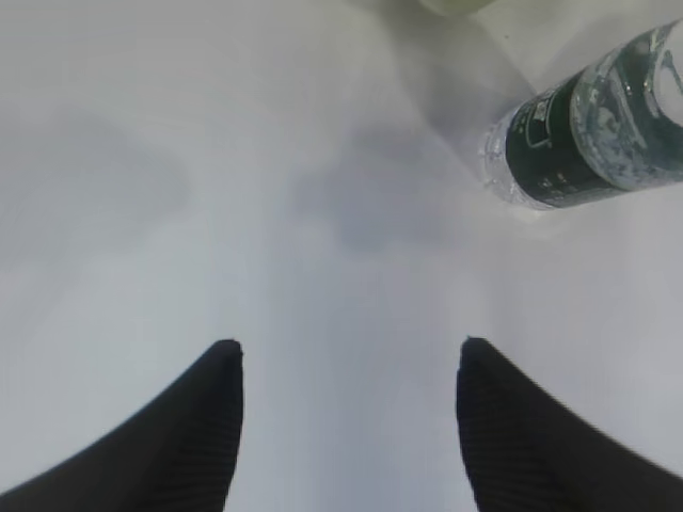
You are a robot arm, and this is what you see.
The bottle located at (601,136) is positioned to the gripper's right.
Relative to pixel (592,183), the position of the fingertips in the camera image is lower.
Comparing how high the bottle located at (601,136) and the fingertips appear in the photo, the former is higher.
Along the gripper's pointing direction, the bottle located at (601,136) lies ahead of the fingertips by 9.2 cm.
